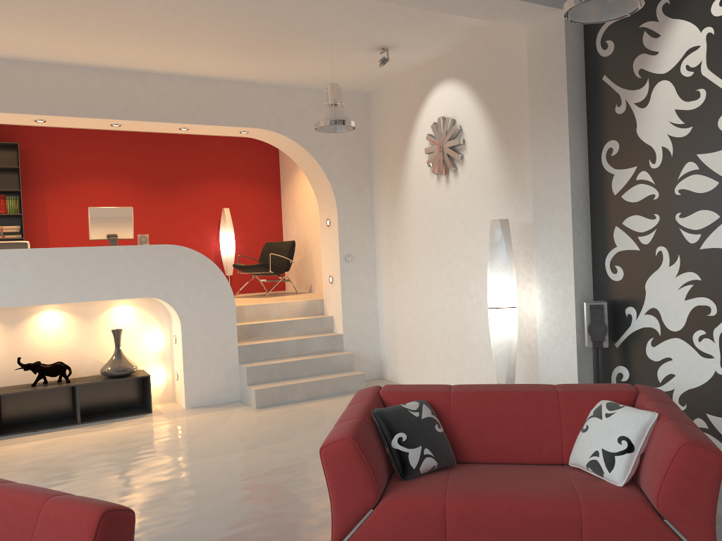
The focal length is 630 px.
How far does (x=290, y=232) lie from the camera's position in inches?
396

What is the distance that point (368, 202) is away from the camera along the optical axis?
7653mm

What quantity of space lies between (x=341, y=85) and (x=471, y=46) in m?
1.81

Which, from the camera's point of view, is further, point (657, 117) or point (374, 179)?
point (374, 179)

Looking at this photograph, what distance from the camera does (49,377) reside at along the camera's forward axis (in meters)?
6.37

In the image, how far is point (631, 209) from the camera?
449cm

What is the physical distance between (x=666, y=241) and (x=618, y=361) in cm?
97

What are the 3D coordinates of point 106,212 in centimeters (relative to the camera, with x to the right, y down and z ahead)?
(-275, -63, 677)

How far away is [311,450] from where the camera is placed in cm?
497

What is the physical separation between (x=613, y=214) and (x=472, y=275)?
1.73 meters

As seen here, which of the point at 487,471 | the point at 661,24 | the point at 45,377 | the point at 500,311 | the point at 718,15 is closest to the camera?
the point at 487,471

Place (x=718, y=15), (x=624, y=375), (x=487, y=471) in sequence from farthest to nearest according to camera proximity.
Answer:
(x=624, y=375) → (x=718, y=15) → (x=487, y=471)

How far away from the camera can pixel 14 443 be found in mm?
5565

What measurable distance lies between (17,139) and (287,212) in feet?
12.9

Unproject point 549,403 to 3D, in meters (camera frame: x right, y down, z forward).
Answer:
(1.04, 0.74, 3.44)

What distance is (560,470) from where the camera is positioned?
3.26 metres

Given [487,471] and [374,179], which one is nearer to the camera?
[487,471]

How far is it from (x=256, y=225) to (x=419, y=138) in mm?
4138

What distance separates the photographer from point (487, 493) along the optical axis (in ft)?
9.57

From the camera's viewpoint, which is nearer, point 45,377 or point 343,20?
point 343,20

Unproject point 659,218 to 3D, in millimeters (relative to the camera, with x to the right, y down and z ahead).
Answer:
(2051, -356, 4295)

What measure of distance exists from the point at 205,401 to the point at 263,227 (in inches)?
160

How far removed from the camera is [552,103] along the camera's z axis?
4821 mm
